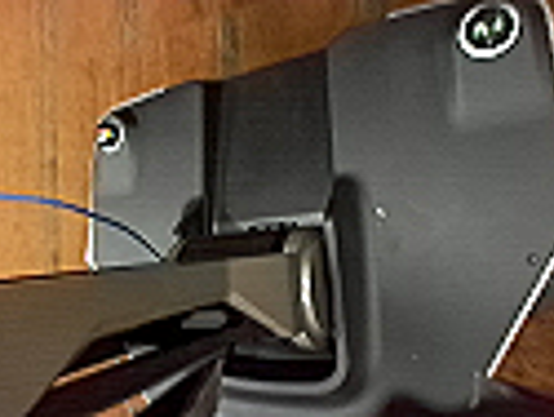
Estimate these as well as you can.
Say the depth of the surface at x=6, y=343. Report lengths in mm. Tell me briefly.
The surface at x=6, y=343 appears at a camera distance of 181 mm.

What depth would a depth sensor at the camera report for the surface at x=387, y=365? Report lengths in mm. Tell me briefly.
The surface at x=387, y=365 lies at roughly 391 mm from the camera.

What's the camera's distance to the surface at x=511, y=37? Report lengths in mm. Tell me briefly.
The surface at x=511, y=37 is at a depth of 383 mm.

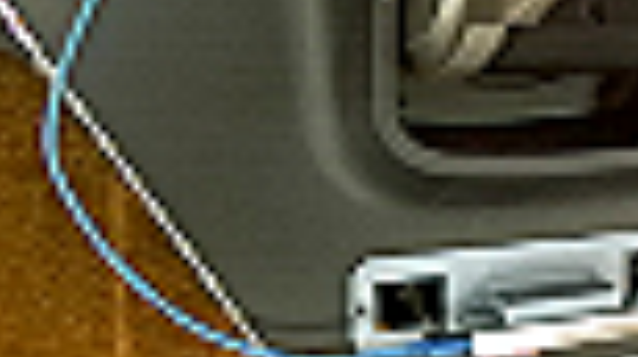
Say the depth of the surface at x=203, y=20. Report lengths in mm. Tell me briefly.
The surface at x=203, y=20 appears at a camera distance of 351 mm.

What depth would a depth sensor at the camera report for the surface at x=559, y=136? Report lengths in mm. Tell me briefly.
The surface at x=559, y=136 lies at roughly 421 mm from the camera.

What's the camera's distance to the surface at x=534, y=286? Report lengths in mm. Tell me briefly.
The surface at x=534, y=286 is at a depth of 417 mm.

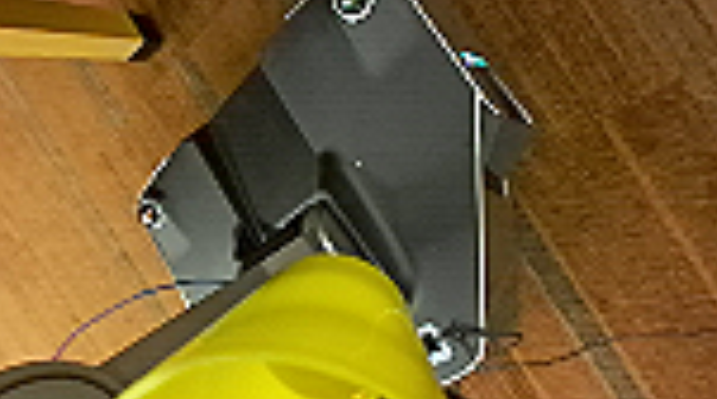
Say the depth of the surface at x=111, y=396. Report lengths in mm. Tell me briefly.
The surface at x=111, y=396 appears at a camera distance of 299 mm.

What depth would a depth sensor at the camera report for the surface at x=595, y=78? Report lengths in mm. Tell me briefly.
The surface at x=595, y=78 lies at roughly 706 mm from the camera.

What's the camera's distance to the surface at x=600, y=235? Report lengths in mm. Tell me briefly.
The surface at x=600, y=235 is at a depth of 768 mm.

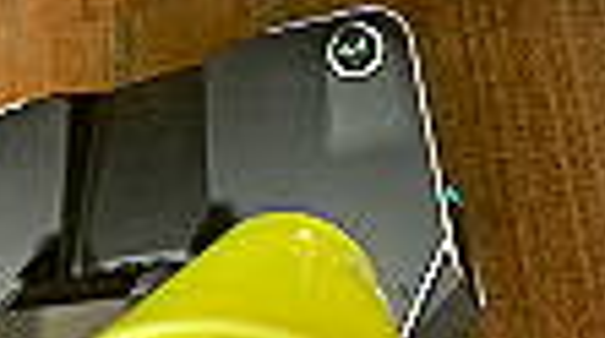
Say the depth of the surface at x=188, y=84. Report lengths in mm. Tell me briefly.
The surface at x=188, y=84 appears at a camera distance of 605 mm.

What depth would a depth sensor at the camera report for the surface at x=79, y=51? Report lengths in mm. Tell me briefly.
The surface at x=79, y=51 lies at roughly 970 mm from the camera.

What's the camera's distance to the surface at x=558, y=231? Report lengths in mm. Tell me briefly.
The surface at x=558, y=231 is at a depth of 654 mm.

